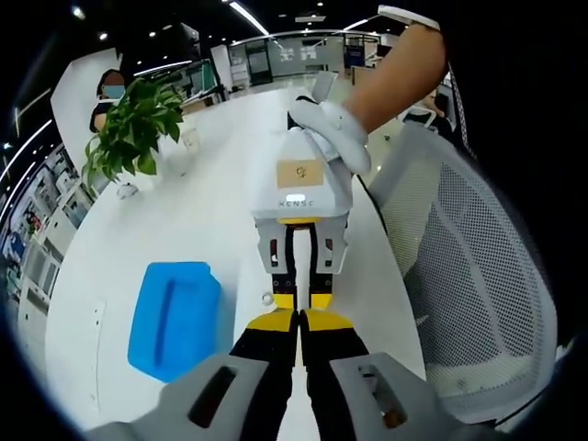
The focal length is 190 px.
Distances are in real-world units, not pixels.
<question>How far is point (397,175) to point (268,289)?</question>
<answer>I get 0.277 meters.</answer>
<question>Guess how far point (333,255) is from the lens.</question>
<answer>The depth is 0.171 meters.</answer>
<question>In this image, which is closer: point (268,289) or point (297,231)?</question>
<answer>Going with point (268,289).</answer>
